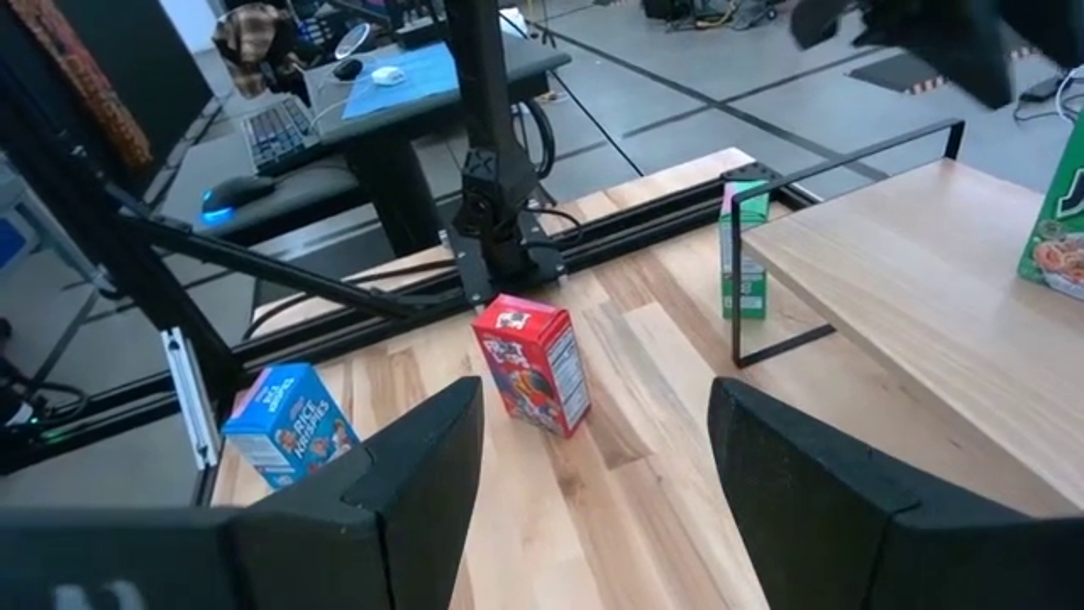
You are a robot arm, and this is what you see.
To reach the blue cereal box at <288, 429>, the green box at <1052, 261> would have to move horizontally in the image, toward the left.
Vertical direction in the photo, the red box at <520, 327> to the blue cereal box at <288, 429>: down.
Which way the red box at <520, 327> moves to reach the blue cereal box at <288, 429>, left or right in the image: left.
